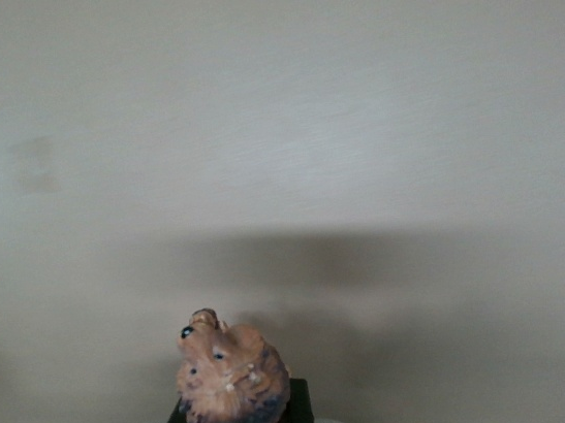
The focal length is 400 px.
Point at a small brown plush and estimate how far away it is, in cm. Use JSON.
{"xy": [233, 386], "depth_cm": 11.0}
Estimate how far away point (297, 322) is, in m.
0.205
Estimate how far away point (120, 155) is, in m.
0.202
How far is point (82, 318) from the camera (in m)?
0.218
